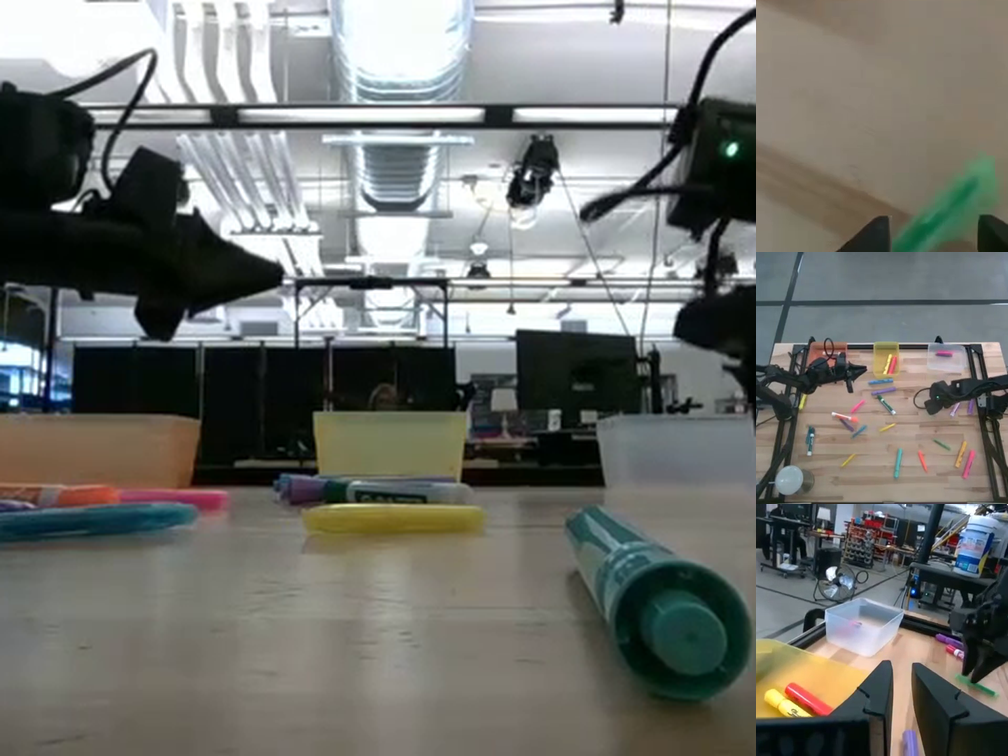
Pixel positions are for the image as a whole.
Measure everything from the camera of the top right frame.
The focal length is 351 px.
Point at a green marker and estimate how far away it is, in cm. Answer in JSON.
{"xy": [941, 228], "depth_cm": 11.4}
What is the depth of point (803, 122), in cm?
11.9
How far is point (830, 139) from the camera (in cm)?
11.8
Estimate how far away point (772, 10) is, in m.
0.12
